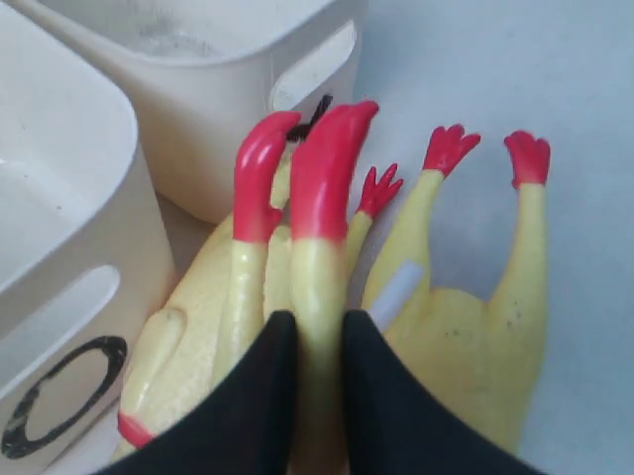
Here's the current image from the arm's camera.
[request] Given the spot at pixel <182, 337> and the spot at pixel <508, 248>, return the one closer to the camera. Answer in a sentence.
[reply] The spot at pixel <182, 337> sits closer.
[request] Which one is less deep in the scene, the spot at pixel <472, 452> or the spot at pixel <139, 309>? Tell me briefly.
[reply] The spot at pixel <472, 452>.
[request] How much further from the camera does the spot at pixel <553, 206> appear to be than the spot at pixel <102, 394>? Report lengths in cm. Tell me briefly.
[reply] 12.3 centimeters more distance.
[request] At what distance from the camera does the spot at pixel <55, 96> appear? Report lengths in cm. Tell me briefly.
[reply] Roughly 26.0 centimeters.
